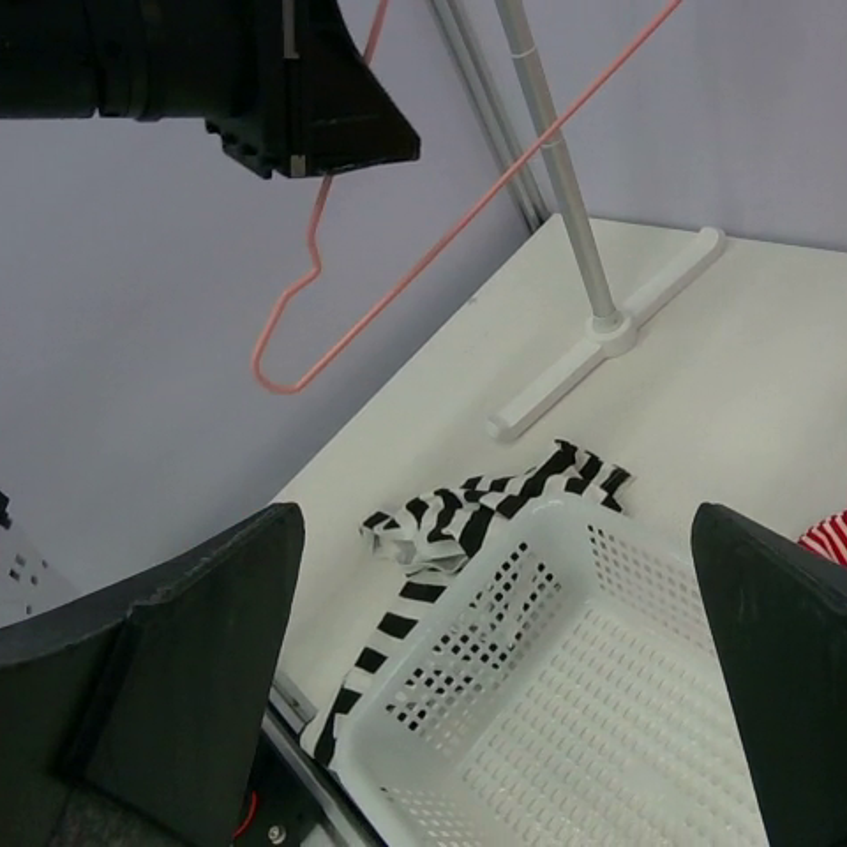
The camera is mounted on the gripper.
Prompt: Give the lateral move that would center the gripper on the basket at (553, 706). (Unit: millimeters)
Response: 42 to the right

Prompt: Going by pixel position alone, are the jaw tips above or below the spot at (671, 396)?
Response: below

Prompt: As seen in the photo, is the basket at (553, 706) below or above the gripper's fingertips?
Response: below

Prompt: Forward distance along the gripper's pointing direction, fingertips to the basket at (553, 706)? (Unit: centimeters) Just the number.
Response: 10.3

